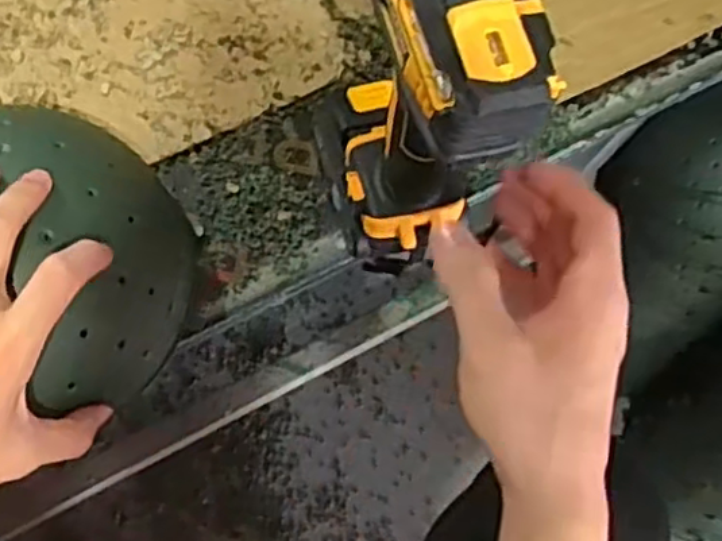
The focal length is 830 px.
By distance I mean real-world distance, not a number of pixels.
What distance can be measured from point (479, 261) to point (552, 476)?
9.3cm

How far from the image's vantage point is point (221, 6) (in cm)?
57.8

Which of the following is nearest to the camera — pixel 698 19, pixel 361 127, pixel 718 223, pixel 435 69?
pixel 435 69

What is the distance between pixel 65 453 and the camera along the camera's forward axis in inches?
15.79

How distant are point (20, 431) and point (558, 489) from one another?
24.1cm

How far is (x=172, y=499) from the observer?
1.16 meters

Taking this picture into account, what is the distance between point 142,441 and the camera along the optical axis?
3.535ft

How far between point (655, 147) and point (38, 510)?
88.1 cm

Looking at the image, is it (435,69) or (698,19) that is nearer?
(435,69)

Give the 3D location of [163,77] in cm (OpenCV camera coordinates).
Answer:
(-13.3, -12.9, 54.9)

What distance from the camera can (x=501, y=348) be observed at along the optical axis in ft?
1.17

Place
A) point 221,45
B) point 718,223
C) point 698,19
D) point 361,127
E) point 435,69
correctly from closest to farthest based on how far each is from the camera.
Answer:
1. point 435,69
2. point 361,127
3. point 221,45
4. point 698,19
5. point 718,223

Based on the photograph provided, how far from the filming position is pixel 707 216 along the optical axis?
1042 millimetres

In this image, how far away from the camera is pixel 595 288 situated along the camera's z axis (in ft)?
1.24

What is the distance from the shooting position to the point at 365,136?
50.2 cm

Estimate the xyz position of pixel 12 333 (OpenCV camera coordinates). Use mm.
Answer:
(-156, 28, 354)

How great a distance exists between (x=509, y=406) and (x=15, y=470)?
22.9 cm

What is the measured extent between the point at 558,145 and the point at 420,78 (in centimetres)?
25.6

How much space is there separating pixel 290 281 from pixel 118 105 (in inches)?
6.44

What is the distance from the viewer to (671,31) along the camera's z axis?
645 millimetres

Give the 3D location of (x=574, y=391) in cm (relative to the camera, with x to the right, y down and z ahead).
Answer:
(8.4, 5.0, 35.5)

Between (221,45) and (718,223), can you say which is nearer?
(221,45)
